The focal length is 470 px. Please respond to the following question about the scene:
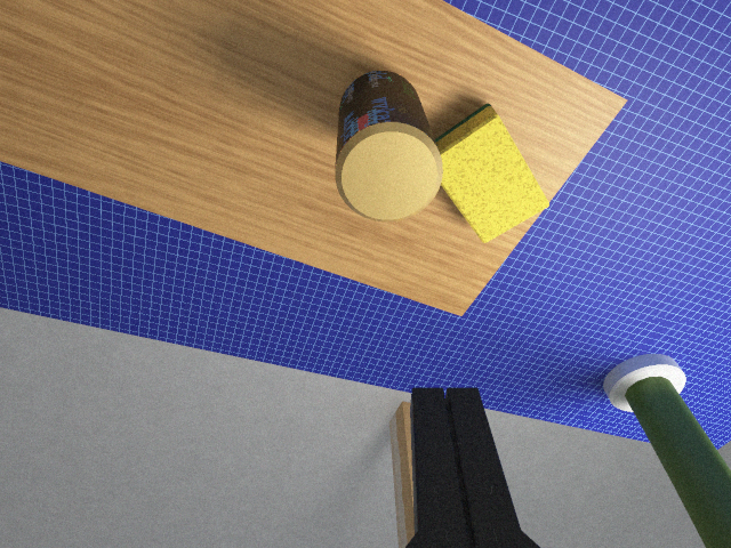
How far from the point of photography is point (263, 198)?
1.388 feet

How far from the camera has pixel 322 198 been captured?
1.393ft

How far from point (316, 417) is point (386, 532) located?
106.8 centimetres

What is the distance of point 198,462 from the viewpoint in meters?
2.04

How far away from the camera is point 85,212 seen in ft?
1.41

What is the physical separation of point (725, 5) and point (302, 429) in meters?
1.85

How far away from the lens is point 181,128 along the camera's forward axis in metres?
0.38

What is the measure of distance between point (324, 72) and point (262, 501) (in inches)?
91.48

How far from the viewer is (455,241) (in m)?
0.46

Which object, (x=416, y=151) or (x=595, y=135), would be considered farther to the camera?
(x=595, y=135)

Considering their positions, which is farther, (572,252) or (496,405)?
(496,405)

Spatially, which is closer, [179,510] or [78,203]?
[78,203]

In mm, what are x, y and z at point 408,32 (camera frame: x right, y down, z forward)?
(32, -178, 343)

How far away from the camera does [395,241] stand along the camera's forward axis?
0.46 metres

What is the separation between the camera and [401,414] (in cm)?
177.2

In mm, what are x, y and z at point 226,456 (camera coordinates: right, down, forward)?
(-599, 787, 2009)

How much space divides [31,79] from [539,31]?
15.24 inches
